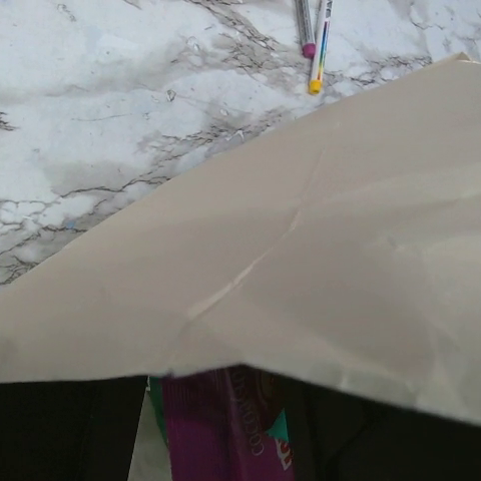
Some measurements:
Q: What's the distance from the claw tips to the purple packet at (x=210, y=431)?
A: 5.4 cm
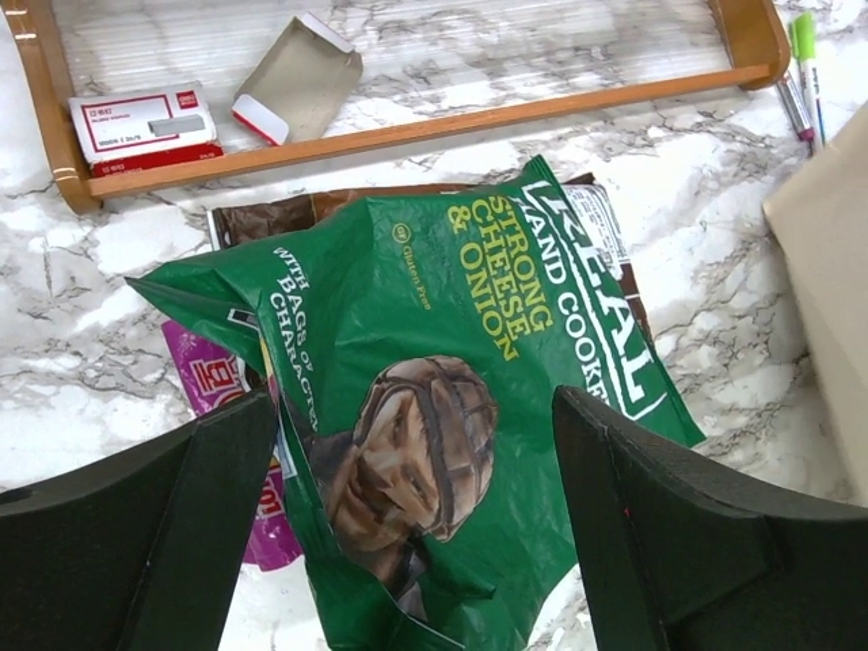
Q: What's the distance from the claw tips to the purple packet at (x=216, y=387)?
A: 14.1 cm
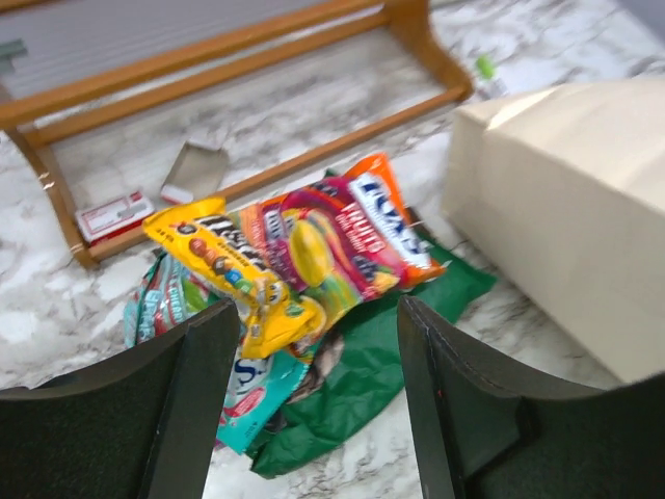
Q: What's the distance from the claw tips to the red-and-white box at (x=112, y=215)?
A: 33.5 cm
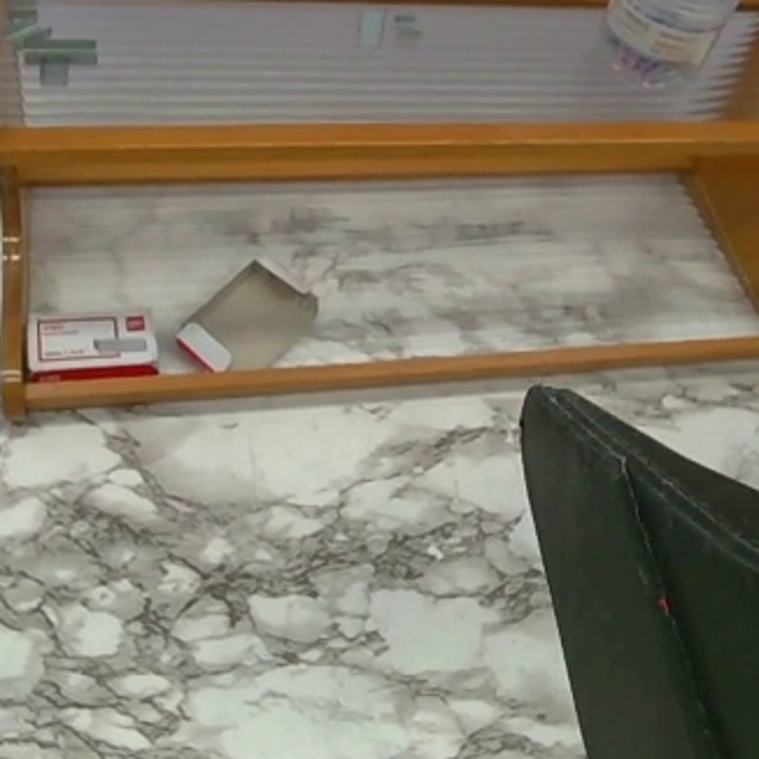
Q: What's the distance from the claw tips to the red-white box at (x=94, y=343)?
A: 35.8 cm
